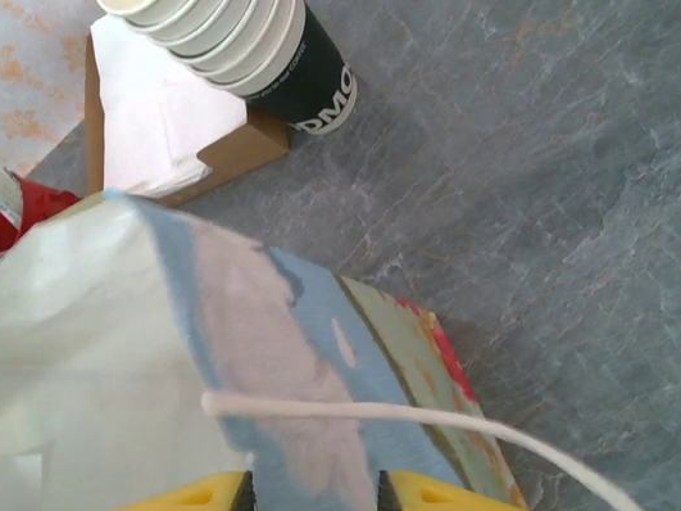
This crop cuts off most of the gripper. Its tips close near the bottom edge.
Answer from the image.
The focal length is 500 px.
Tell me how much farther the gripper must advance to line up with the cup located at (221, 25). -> 10.1 inches
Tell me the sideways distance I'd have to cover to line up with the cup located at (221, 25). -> 2.1 inches to the left
